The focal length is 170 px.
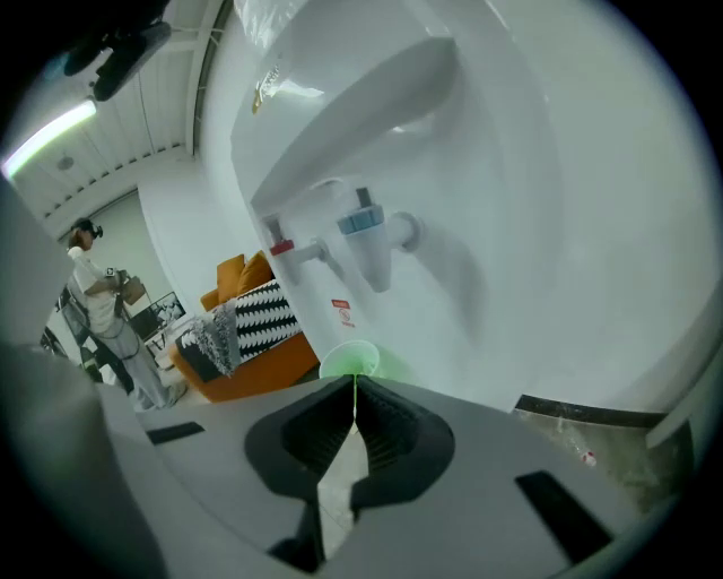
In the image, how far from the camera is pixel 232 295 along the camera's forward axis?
4.796 ft

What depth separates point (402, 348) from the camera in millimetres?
175

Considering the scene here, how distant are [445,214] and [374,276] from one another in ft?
0.193

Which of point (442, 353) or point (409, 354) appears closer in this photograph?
point (442, 353)

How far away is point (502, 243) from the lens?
76mm

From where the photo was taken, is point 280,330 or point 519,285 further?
point 280,330

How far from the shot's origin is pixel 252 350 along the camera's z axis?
19.18 inches

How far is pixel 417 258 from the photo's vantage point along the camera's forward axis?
119 mm

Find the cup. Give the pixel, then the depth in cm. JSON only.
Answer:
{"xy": [351, 361], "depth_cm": 21.4}

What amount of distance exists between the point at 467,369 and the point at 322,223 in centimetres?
19.7

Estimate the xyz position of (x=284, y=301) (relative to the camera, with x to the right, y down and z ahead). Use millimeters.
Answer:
(-269, 36, 575)

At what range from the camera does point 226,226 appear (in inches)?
63.72

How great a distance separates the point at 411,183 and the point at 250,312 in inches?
22.95

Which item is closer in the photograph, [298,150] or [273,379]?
[298,150]

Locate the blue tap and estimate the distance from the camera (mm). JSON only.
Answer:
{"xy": [368, 233], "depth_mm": 80}

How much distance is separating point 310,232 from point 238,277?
5.846 ft

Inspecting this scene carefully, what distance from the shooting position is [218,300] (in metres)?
1.508

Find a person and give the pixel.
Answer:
(96,304)

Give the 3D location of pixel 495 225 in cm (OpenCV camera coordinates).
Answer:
(7.3, -3.5, 7.5)

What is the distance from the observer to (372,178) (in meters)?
0.110
